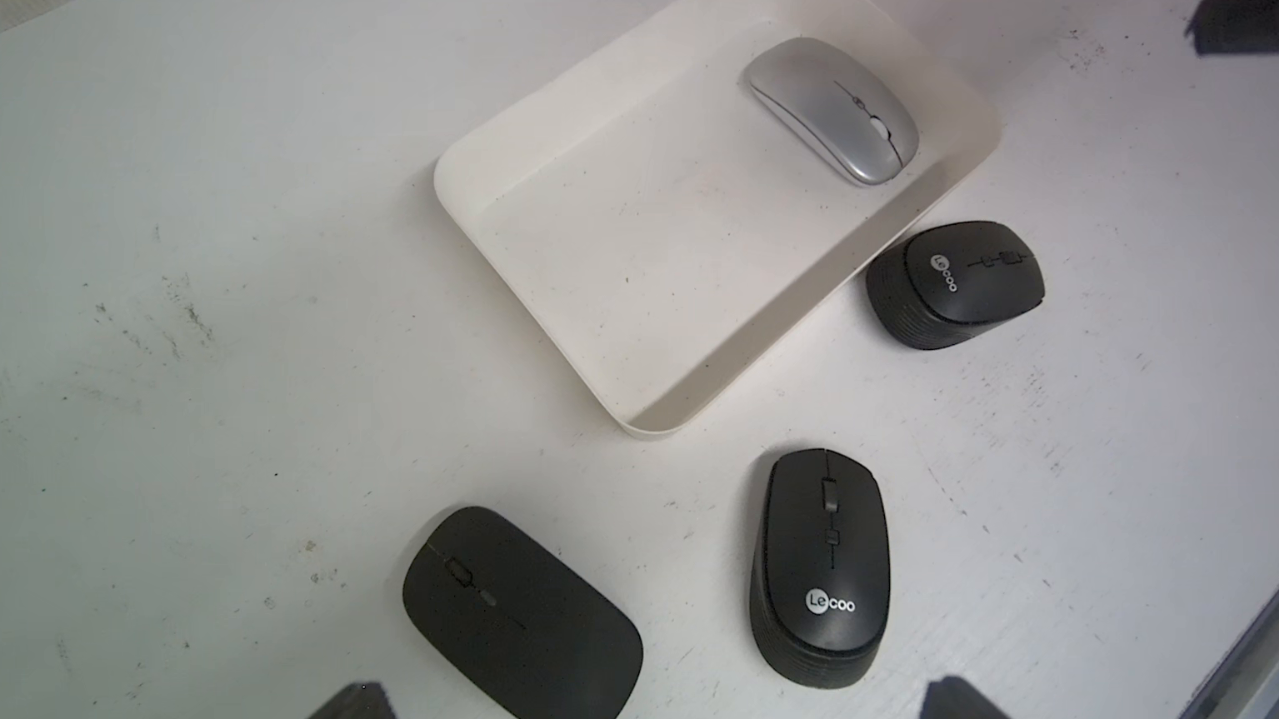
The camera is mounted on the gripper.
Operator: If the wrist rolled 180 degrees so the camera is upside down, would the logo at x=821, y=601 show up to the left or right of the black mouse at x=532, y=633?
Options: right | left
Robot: left
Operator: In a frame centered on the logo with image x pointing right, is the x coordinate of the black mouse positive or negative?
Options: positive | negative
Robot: negative
